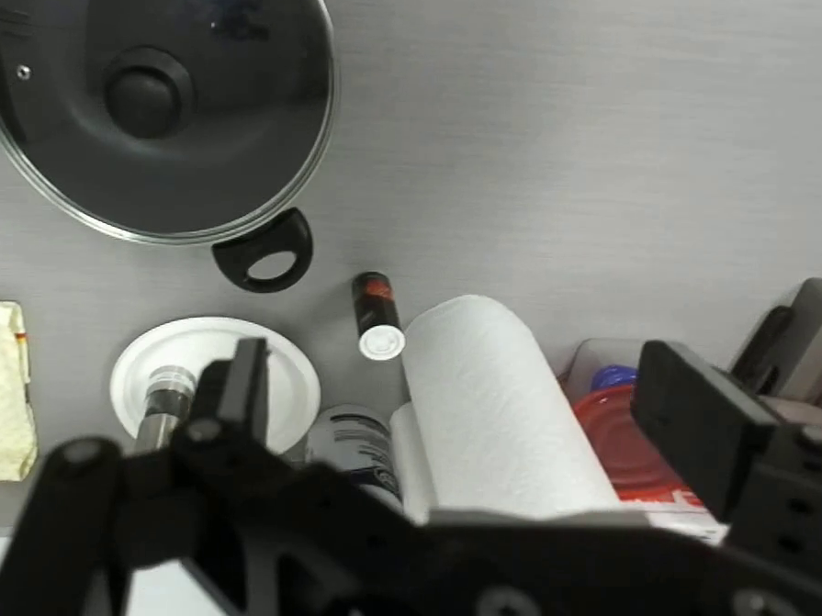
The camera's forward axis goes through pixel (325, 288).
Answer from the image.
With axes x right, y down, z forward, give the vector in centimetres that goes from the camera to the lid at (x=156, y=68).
(-10.1, -13.3, 40.5)
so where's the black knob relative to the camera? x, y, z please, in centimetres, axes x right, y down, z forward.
(-10.9, -11.2, 40.8)
